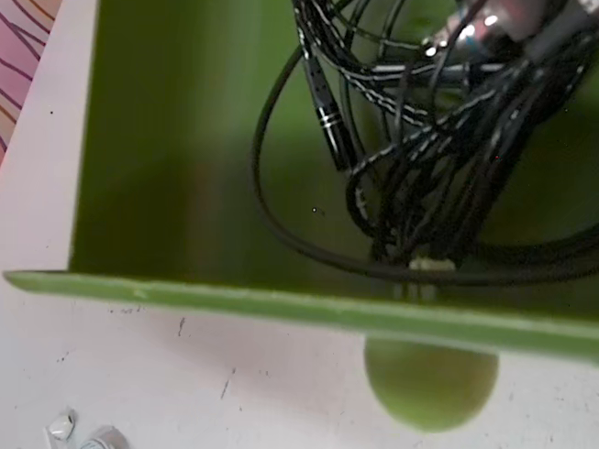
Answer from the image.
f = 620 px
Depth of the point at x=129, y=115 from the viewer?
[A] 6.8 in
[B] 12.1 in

A

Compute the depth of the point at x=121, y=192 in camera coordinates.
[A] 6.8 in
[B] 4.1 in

A

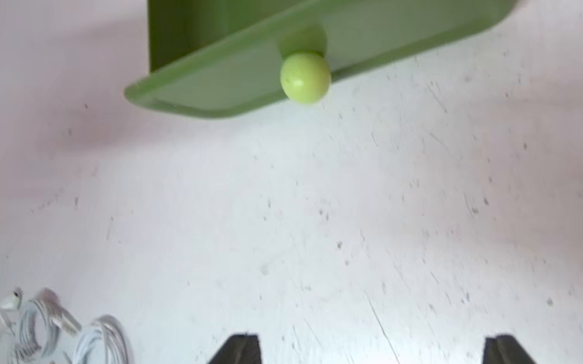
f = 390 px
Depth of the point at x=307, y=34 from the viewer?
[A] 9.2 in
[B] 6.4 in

B

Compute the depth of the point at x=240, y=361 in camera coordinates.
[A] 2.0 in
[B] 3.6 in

B

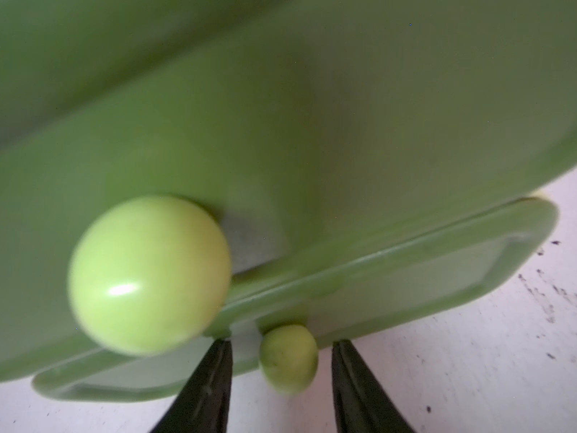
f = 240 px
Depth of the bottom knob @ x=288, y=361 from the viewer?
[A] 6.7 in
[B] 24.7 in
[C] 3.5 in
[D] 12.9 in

C

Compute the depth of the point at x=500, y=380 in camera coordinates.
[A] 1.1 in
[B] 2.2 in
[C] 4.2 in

C

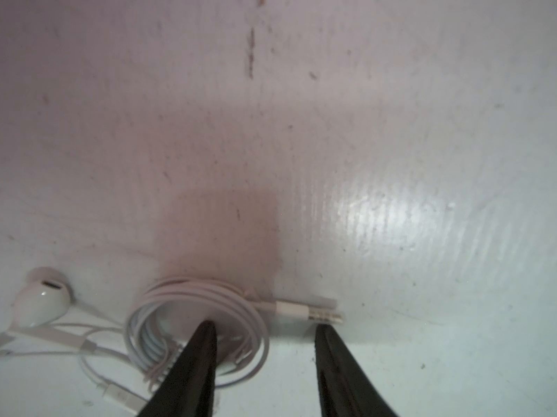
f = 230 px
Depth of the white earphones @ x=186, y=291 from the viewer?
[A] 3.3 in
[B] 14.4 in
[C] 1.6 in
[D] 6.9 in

A

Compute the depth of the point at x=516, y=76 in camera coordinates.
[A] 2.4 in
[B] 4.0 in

A

